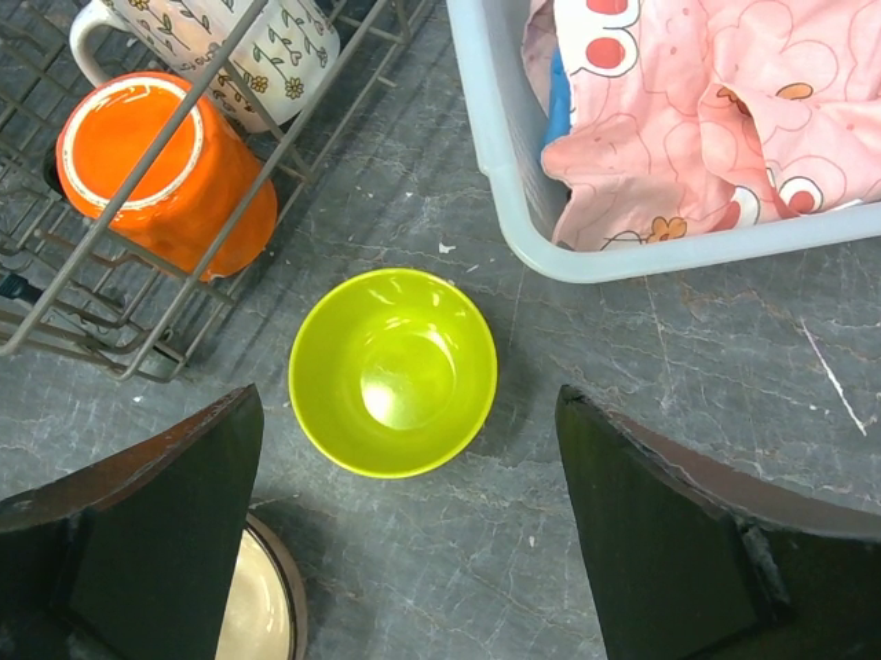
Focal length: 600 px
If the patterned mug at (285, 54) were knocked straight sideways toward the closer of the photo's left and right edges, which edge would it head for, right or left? left
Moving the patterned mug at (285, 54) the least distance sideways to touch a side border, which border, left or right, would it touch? left
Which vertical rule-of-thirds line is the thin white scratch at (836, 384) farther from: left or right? left
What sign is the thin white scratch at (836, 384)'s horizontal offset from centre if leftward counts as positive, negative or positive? negative
